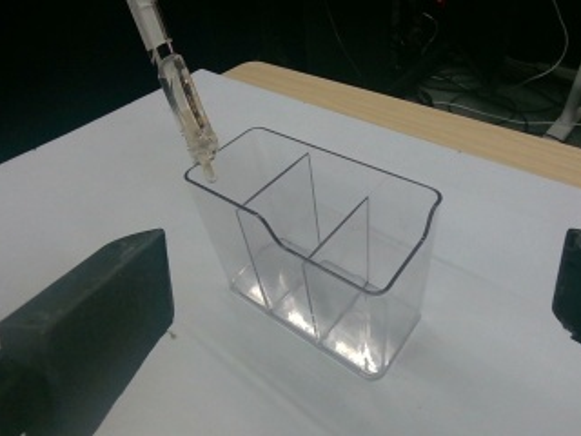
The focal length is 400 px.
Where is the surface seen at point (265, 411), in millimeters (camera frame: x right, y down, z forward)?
(-13, 109, 223)

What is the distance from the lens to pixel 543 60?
165.5 cm

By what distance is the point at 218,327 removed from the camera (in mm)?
268

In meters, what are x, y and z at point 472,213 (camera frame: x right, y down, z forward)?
(0.148, -0.004, 0.307)

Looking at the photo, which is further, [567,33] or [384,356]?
[567,33]

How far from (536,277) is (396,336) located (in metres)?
0.121

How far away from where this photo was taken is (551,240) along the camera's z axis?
27.5 centimetres

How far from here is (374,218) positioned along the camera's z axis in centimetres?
22.4

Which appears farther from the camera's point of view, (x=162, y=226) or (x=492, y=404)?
(x=162, y=226)

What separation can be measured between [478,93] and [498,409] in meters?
1.737

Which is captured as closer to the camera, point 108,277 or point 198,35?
point 108,277

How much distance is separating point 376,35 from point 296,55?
0.326 metres

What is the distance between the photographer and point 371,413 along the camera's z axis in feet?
0.699

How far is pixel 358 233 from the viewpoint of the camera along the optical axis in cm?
23.9

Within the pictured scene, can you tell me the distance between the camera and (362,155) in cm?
38.6

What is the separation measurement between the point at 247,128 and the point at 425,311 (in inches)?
11.55

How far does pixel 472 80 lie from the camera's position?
1.743m

